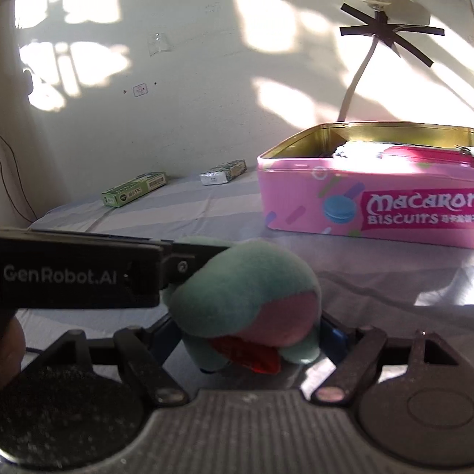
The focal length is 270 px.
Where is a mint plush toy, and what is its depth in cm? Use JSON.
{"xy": [249, 308], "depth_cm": 9.7}
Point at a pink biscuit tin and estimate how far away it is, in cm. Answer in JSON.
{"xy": [314, 193], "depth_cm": 22.3}
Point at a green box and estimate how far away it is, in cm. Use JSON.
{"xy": [118, 196], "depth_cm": 45.5}
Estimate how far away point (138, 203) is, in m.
0.45
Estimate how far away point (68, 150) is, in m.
0.56
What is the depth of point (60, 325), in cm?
20.7
